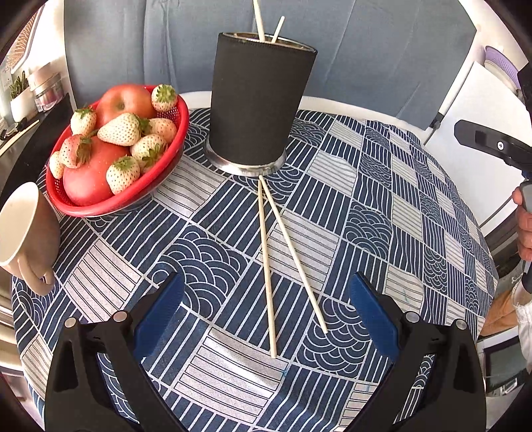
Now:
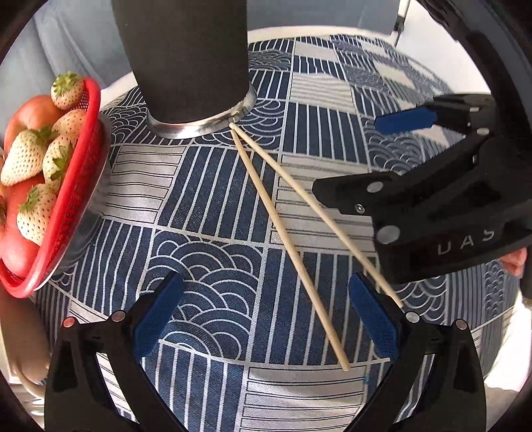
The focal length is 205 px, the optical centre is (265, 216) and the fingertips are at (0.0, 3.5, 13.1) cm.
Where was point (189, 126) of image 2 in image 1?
[232, 165]
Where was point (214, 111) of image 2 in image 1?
[252, 162]
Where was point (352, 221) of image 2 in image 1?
[313, 267]
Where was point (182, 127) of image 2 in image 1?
[227, 163]
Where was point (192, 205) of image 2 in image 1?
[217, 218]
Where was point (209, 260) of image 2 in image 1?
[215, 253]
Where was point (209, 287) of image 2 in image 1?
[209, 268]
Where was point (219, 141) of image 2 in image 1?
[248, 184]
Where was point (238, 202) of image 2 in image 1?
[246, 228]
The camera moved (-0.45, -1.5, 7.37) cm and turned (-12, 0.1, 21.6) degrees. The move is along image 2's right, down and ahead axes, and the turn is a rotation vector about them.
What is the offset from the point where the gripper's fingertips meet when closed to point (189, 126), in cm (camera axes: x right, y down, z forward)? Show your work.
Same point in image 1: (232, 165)
Lens distortion: too large to triangulate
Estimated depth ≈ 15.4 cm
Right of the camera ≈ -6.4 cm
Down from the camera ≈ -7.6 cm
From the fingertips = (right, down, depth) - fingertips = (-6.4, -7.6, 15.4) - (0.0, 3.5, 13.1) = (-6.4, -11.1, 2.3) cm
Is that point where the fingertips would close? no
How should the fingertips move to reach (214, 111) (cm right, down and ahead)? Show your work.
Same point in image 1: (252, 162)
Lens distortion: too large to triangulate
Estimated depth ≈ 15.2 cm
Right of the camera ≈ -4.3 cm
Down from the camera ≈ -8.8 cm
From the fingertips = (right, down, depth) - fingertips = (-4.3, -8.8, 15.2) - (0.0, 3.5, 13.1) = (-4.3, -12.3, 2.1) cm
Is that point where the fingertips would close? no
